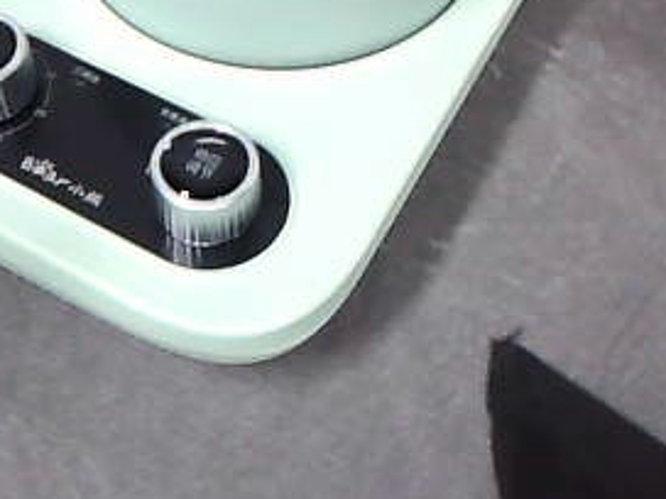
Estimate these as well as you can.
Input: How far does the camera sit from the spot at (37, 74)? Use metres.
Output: 0.348 meters
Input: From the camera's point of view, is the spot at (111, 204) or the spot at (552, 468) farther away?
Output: the spot at (111, 204)
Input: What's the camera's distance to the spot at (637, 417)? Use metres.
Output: 0.376 meters
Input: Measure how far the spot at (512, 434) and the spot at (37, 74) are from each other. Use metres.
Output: 0.269 meters
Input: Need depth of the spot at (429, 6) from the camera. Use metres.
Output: 0.371 meters
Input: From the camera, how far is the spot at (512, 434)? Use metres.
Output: 0.116 meters
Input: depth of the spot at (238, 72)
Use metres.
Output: 0.365 meters
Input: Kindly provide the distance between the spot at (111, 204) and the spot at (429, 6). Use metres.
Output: 0.128 meters
